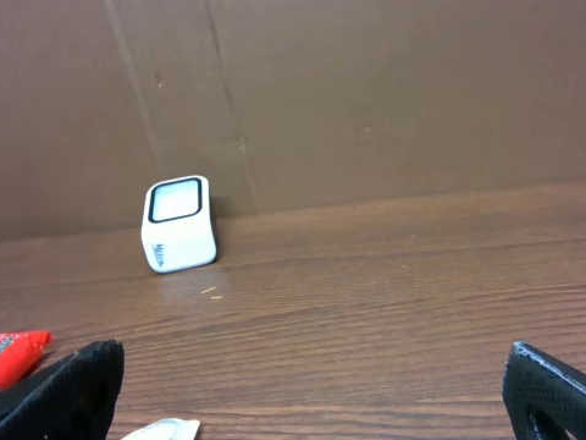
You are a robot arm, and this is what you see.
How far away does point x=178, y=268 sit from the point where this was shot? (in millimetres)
529 mm

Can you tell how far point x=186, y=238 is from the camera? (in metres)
0.514 m

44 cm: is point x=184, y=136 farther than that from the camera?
yes

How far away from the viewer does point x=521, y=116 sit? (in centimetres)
54.6 cm

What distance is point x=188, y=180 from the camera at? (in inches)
22.7 in

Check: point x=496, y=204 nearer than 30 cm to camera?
no

